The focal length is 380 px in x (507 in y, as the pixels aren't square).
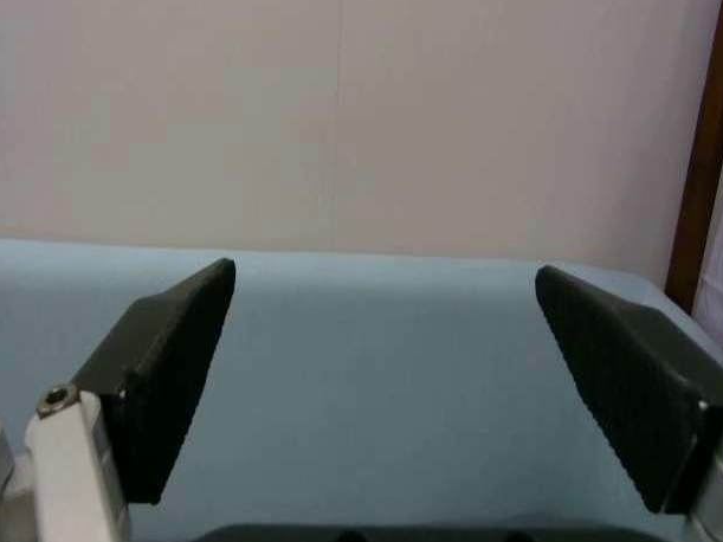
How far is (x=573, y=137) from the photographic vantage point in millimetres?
771

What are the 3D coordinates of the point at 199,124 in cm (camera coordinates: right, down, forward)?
(-28.2, -19.1, 66.0)

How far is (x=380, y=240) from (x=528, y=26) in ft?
1.329

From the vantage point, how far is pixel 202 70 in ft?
2.121

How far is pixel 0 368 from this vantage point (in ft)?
1.953

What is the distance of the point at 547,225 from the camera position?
0.799 metres

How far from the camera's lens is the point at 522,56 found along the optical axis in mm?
729

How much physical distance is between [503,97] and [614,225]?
0.323 meters

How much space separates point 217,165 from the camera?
0.677 metres

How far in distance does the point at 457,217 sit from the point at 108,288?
63.1 centimetres

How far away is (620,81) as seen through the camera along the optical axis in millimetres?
757

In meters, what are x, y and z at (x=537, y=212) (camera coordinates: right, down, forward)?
(0.360, -0.090, 0.791)

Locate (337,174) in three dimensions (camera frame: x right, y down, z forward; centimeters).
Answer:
(-4.5, -13.5, 72.0)

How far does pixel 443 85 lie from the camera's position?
718mm

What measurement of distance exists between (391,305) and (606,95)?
0.539 m

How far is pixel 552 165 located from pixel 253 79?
588 millimetres

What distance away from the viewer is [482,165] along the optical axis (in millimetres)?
757

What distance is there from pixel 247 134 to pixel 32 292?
395 millimetres
